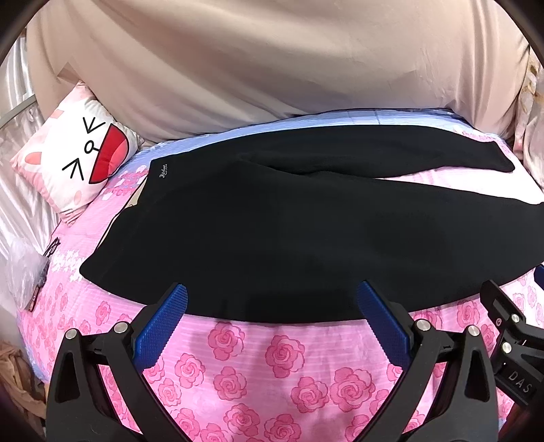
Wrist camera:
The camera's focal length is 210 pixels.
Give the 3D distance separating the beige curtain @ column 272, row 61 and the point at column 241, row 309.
41 cm.
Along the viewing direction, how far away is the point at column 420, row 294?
15 cm.
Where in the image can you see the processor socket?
No processor socket in this image.
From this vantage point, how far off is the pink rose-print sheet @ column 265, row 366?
14 cm.
